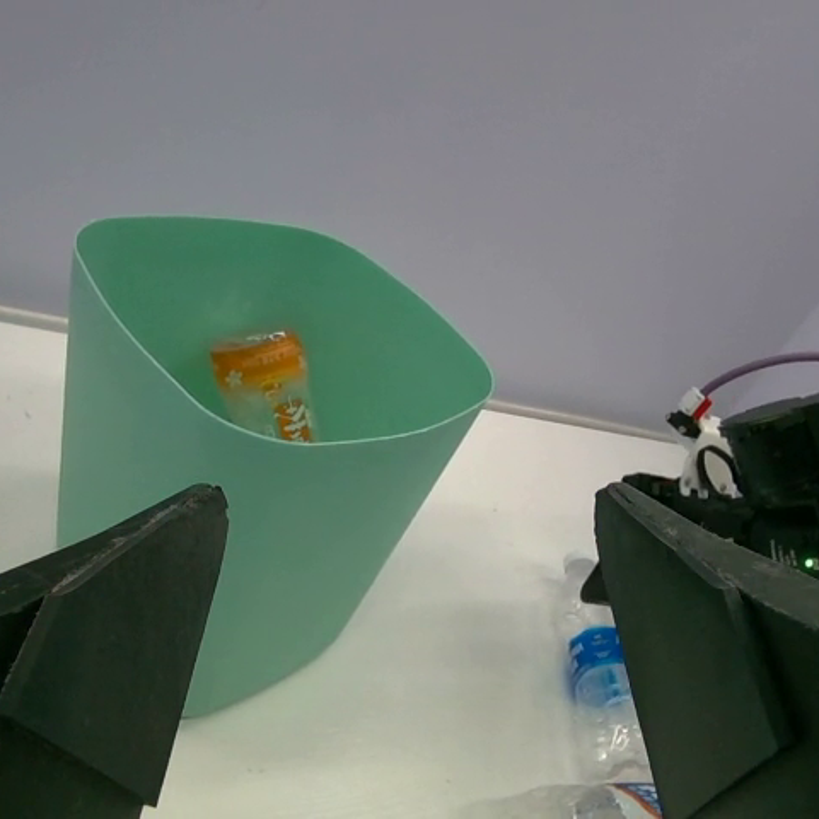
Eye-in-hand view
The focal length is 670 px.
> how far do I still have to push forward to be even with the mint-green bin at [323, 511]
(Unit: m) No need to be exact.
Around 0.09 meters
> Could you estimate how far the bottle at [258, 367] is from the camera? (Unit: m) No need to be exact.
Around 0.45 meters
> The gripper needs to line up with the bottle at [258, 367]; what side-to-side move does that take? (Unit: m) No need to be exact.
0.11 meters left
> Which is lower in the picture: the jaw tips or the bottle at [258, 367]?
The jaw tips
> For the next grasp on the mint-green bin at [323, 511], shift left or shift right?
Left
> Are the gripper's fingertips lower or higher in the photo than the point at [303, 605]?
Higher
